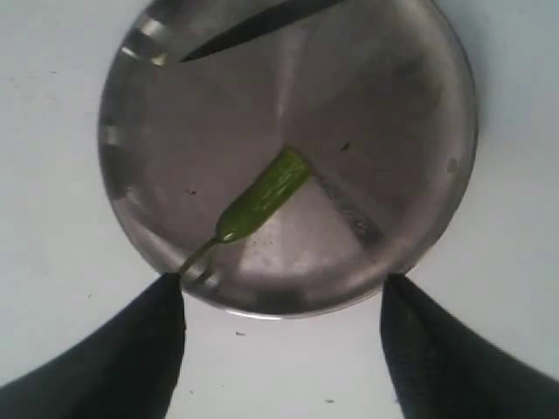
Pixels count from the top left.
To line the gripper up with the green vegetable @ [288, 172], it needs to move 0.2 in to the right.
The approach depth from the fingertips to the green vegetable @ [288, 172] is about 6.7 in.
